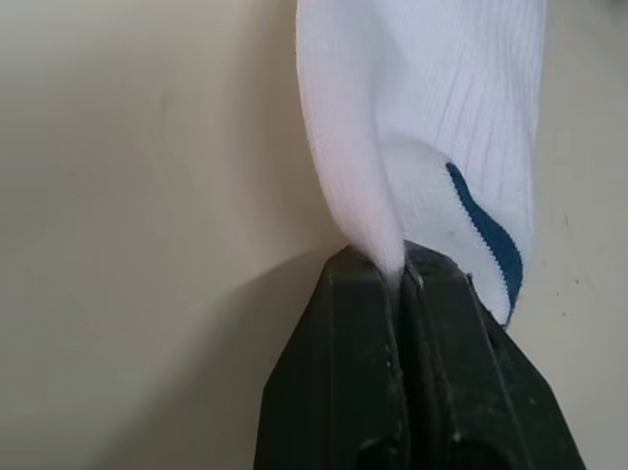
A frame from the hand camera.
In this picture, how far from the camera is the surface at (268, 445)? In centimeters, please. Answer in JSON.
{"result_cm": 6.2}
Not the pixel distance, the real one: how far is the surface at (196, 342) from the surface at (389, 295)? In centimeters, please. Answer in JSON.
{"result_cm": 2.8}
The surface at (389, 295) and the surface at (525, 241): which is further from the camera? Answer in JSON.
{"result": "surface at (525, 241)"}
What's the camera's distance to the surface at (122, 112)? In centimeters, please. Answer in JSON.
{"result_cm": 8.7}
Between the surface at (183, 354) and the surface at (441, 72), which is nearer the lens? Answer in JSON.
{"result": "surface at (183, 354)"}
